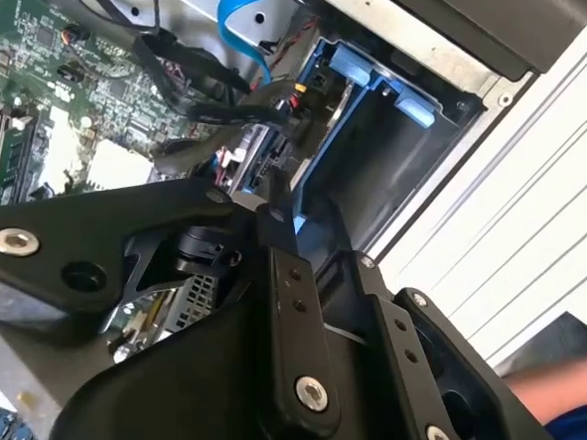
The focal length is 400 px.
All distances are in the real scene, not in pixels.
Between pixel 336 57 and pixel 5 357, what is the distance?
134 mm

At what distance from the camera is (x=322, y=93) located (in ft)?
0.528

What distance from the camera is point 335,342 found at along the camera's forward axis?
0.299ft

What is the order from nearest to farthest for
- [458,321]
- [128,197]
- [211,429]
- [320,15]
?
[211,429], [128,197], [320,15], [458,321]

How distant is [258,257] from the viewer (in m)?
0.103

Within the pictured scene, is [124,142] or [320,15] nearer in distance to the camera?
[320,15]

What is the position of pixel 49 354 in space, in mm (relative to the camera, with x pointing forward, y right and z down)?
(66, -42, 23)

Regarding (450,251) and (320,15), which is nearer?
(320,15)

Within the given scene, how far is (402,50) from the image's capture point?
13.6 centimetres

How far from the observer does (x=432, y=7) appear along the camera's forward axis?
5.08 inches

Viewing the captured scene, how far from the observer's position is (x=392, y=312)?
101mm

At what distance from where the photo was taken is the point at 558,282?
390mm

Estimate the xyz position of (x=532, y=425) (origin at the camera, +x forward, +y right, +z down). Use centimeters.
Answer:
(8.7, 5.2, 4.5)

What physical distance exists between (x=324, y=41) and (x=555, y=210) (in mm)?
304

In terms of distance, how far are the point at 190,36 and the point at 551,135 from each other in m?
0.291

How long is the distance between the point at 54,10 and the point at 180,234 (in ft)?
0.867

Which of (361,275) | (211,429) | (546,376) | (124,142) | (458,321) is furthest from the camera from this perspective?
(546,376)

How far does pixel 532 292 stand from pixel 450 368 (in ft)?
1.178

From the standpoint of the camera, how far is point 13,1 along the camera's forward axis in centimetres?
26.9

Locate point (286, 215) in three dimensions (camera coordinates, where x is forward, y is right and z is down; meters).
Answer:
(0.126, -0.002, -0.002)

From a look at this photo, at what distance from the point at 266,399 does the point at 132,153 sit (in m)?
0.293

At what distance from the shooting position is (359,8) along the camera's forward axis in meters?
0.130

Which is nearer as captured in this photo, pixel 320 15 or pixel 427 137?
pixel 320 15
